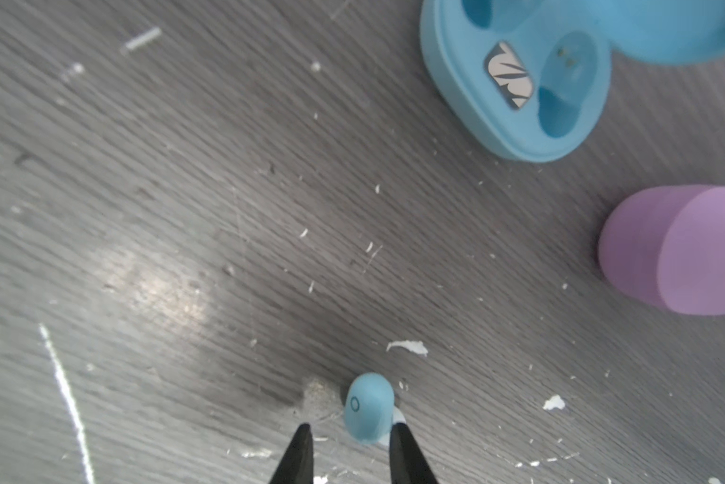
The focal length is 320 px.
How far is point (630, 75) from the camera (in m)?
0.109
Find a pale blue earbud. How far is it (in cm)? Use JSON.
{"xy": [369, 409], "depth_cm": 10.1}
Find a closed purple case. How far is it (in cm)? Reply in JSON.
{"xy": [696, 251], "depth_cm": 10.1}
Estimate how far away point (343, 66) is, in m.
0.088
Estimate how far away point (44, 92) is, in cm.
7.4
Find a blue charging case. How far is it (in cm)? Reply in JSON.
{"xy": [515, 69], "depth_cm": 8.3}
